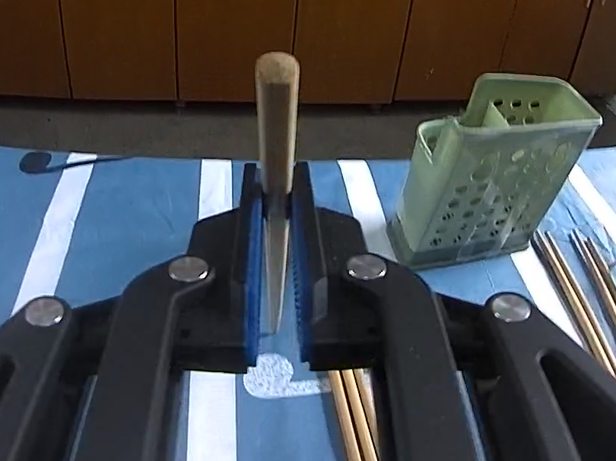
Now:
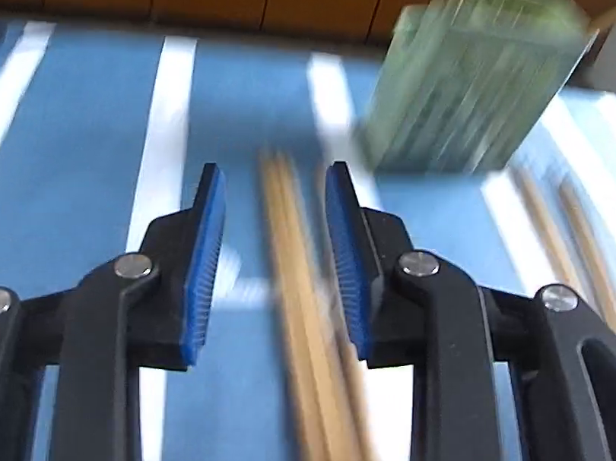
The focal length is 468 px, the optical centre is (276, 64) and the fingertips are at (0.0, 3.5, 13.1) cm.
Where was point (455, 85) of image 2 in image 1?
[477, 178]
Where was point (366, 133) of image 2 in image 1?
[399, 227]
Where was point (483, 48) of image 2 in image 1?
[496, 151]
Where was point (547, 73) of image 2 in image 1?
[564, 152]
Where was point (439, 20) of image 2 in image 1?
[454, 136]
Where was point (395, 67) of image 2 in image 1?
[421, 169]
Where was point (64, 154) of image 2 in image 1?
[123, 274]
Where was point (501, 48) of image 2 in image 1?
[513, 147]
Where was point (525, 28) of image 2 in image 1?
[536, 121]
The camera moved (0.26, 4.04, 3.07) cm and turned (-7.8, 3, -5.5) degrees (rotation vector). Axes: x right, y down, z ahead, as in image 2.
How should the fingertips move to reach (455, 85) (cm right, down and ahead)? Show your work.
In image 1: (477, 178)
Lens distortion: too large to triangulate
Depth by eye ≈ 28.6 cm
Right of the camera ≈ 11.5 cm
Down from the camera ≈ 1.4 cm
Offset = (right, down, depth) − fingertips = (11.5, 1.4, 28.6) − (0.0, 3.5, 13.1) = (11.5, -2.1, 15.5) cm
Between the fingers? no
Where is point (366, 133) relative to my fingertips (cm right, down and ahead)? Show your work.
In image 1: (399, 227)
Lens distortion: too large to triangulate
Depth by eye ≈ 35.7 cm
Right of the camera ≈ 7.0 cm
Down from the camera ≈ 5.4 cm
Offset = (right, down, depth) − fingertips = (7.0, 5.4, 35.7) − (0.0, 3.5, 13.1) = (7.0, 1.9, 22.6) cm
Between the fingers? no
